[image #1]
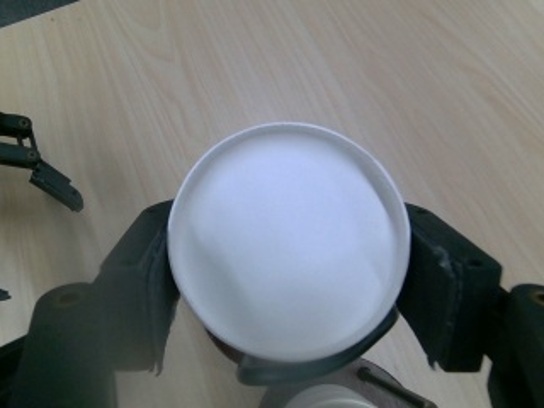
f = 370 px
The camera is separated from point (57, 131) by thirty-one centimetres.
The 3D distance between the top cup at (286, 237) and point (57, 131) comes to thirty centimetres.
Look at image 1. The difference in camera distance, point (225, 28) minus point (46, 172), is ten centimetres.
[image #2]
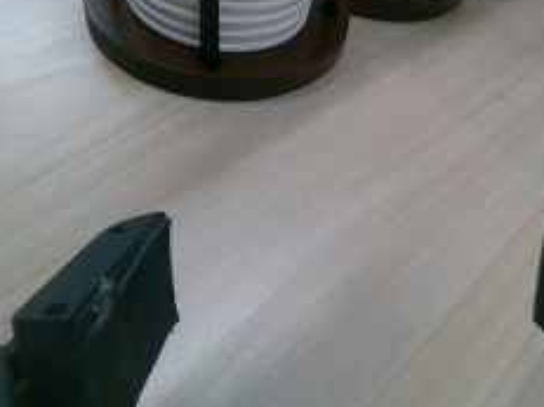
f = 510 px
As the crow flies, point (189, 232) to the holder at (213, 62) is seven centimetres.
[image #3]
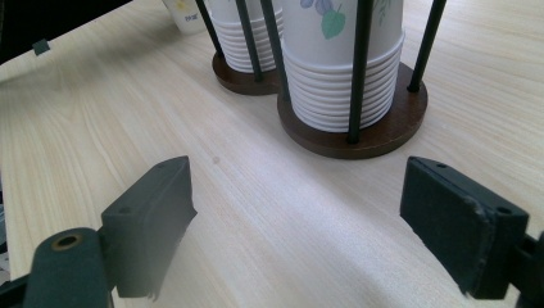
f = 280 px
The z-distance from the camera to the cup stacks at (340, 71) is fifteen centimetres.
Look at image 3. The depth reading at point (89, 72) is thirty-four centimetres.
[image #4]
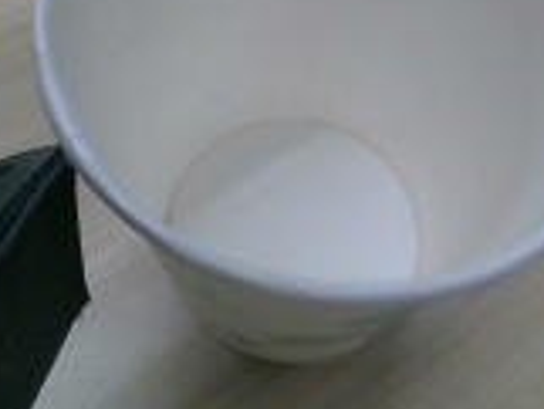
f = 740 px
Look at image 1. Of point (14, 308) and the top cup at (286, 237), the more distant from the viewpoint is point (14, 308).
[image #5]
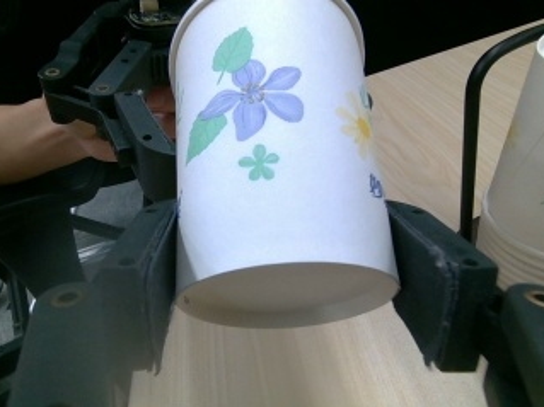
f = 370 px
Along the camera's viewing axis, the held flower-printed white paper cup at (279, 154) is eight centimetres out.
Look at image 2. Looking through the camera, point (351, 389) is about thirteen centimetres away.
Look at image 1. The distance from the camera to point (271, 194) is nine centimetres.
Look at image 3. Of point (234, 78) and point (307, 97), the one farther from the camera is point (234, 78).
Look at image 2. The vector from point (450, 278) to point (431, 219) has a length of two centimetres.
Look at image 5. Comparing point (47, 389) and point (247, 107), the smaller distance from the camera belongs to point (47, 389).
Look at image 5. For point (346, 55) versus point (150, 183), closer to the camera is point (346, 55).
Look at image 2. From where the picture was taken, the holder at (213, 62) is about eighteen centimetres away.
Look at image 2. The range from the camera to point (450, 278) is sixteen centimetres.
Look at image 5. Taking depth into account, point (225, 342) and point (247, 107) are nineteen centimetres apart.
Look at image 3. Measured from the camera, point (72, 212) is twenty-one centimetres away.
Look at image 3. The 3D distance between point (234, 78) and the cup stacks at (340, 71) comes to twelve centimetres.
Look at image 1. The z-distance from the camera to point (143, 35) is thirty-four centimetres.
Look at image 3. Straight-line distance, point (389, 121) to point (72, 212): twenty-four centimetres.
